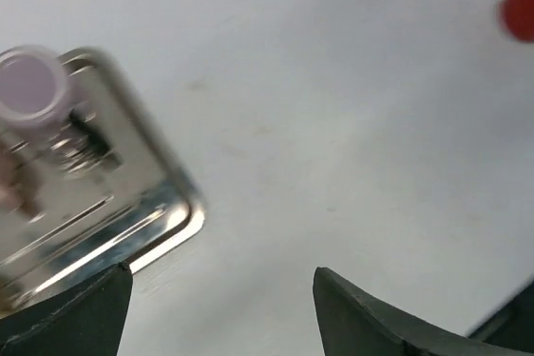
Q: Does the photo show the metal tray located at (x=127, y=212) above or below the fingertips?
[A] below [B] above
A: B
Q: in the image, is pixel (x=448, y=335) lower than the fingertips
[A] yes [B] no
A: A
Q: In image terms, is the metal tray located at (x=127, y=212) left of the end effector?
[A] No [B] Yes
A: B
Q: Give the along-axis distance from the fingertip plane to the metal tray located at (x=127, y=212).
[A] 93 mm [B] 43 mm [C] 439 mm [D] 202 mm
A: D
